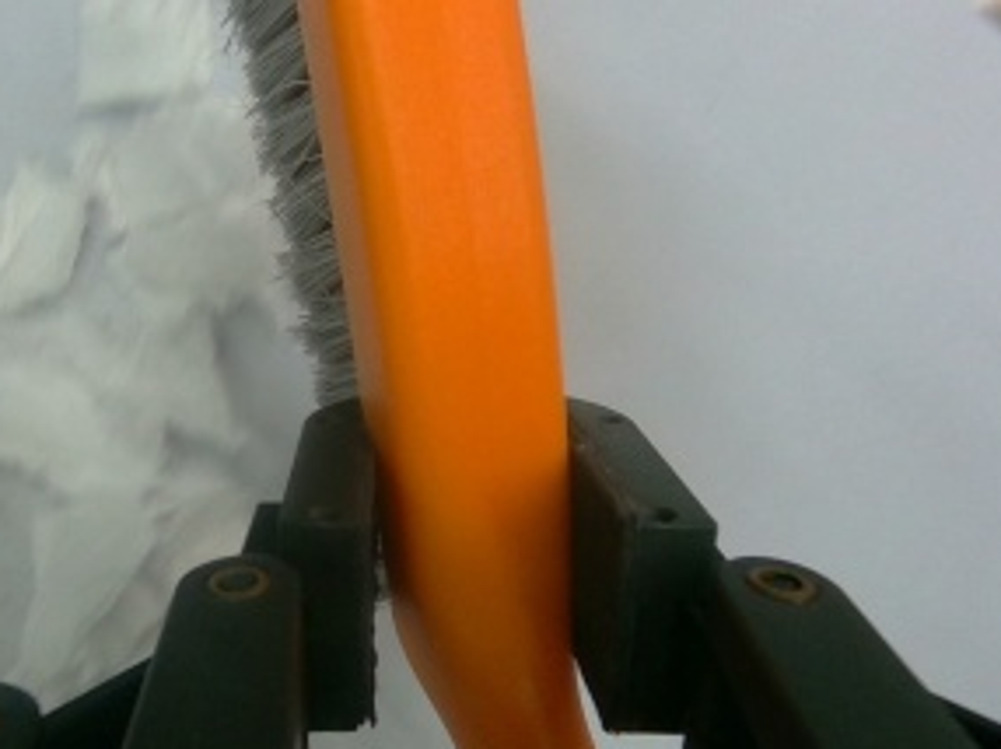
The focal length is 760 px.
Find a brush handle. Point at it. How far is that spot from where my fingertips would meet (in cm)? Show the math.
Where the fingertips would meet: at (454, 463), depth: about 11.2 cm
Brush handle: at (460, 351), depth: about 8.3 cm
Ahead = object depth - fingertip depth = 8.3 - 11.2 = -2.9 cm
Right of the fingertips: about -0.2 cm
Down from the fingertips: about -1.4 cm
Distance = sqrt(ahead^2 + right^2 + down^2) = sqrt((-2.9)^2 + (-0.2)^2 + (-1.4)^2) = 3.2 cm
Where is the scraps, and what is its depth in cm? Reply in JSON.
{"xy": [54, 351], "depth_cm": 19.0}
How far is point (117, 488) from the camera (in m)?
0.187
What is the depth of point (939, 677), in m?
0.200
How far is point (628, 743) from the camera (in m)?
0.189
